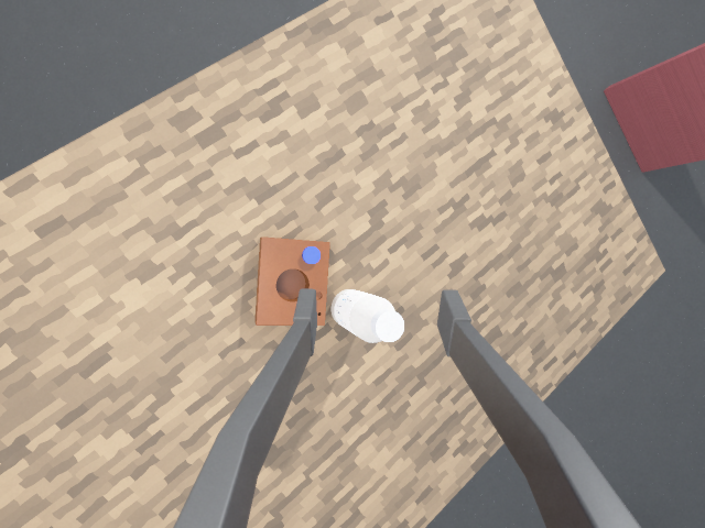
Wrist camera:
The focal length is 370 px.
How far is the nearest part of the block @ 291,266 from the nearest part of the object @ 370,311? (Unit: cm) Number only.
1.3

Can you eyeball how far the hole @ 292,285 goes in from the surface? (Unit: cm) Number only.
2.4

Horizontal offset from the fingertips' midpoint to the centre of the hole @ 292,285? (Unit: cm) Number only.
0.9

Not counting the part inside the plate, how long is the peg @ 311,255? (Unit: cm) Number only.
0.7

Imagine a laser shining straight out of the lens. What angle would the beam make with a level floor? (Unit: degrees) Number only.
72

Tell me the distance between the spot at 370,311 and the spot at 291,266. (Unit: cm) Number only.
11.4

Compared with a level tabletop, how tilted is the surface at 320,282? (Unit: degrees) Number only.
0

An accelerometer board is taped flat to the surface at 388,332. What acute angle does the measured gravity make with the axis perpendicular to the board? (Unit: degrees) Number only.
0

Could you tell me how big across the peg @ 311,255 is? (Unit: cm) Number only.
2.1

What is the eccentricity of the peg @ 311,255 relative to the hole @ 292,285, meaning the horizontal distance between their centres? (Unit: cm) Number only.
4.0

